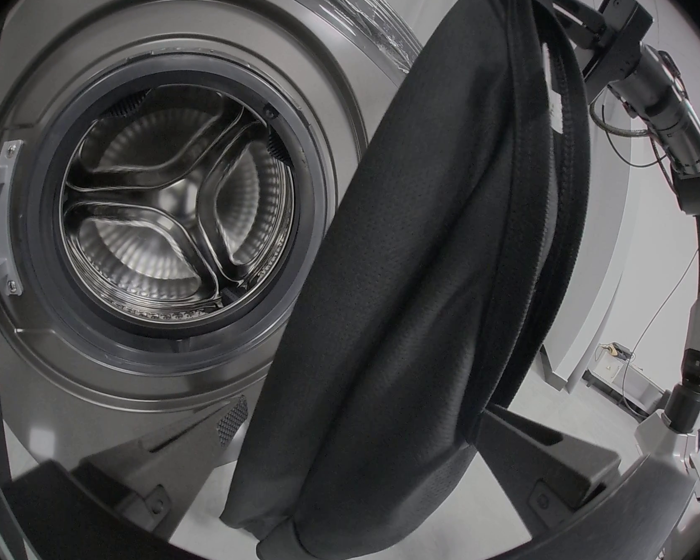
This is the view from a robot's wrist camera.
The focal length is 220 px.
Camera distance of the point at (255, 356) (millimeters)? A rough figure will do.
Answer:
280
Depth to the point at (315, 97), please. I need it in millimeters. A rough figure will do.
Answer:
197
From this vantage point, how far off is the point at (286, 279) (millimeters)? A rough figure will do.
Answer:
300
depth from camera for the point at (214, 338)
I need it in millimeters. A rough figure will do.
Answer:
251
